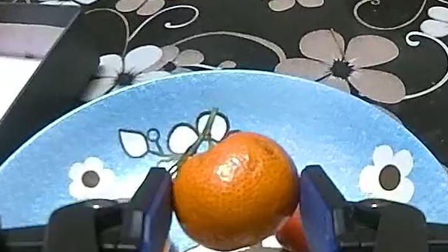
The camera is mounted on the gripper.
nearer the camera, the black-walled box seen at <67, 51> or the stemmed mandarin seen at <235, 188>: the stemmed mandarin
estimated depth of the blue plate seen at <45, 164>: 0.244 m
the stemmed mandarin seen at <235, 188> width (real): 0.033 m
